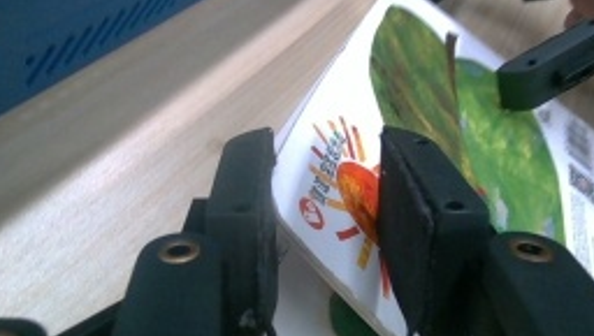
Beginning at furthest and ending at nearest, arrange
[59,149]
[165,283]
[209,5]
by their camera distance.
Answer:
[209,5]
[59,149]
[165,283]

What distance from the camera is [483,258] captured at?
2.90 inches

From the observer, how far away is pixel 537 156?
0.654 ft

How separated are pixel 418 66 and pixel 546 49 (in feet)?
0.15

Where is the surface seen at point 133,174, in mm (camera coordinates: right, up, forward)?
(-47, -2, 144)

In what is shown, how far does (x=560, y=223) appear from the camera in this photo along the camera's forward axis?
18.5 centimetres

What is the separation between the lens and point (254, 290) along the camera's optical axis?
0.07 m

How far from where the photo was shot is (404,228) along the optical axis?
0.291ft

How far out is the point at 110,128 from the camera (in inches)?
5.83

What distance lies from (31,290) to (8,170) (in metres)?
0.03

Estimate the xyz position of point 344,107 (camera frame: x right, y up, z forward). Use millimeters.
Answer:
(14, 18, 151)

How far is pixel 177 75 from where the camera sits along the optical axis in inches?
6.63

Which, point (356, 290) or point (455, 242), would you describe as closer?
point (455, 242)

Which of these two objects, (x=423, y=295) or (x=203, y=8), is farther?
(x=203, y=8)

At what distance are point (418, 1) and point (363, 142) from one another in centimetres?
10.7

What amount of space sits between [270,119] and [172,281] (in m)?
0.12

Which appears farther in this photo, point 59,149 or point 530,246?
point 59,149

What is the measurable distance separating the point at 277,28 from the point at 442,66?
2.65 inches

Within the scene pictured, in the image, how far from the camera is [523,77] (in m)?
0.18

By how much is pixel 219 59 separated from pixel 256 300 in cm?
12.2

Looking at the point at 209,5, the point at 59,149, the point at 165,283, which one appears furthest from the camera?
the point at 209,5

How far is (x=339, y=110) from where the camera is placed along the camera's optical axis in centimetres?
14.8

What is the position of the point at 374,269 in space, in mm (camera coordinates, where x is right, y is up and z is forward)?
(16, -21, 108)
